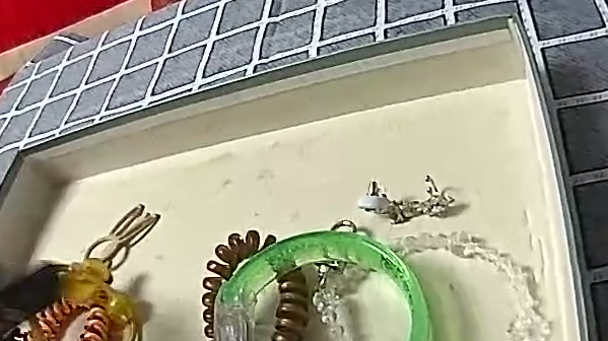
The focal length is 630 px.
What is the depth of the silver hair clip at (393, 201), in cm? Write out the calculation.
Physical size ≈ 3.7 cm
Edge pixels: (357, 205), (452, 196)
Apparent size = √((452 − 357)² + (205 − 196)²) = 95 px
Distance from the camera = focal length × physical size / apparent size = 630 × 3.7 / 95 = 24.5 cm
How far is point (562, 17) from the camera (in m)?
0.29
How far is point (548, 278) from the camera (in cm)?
20.5
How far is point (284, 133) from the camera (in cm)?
30.3
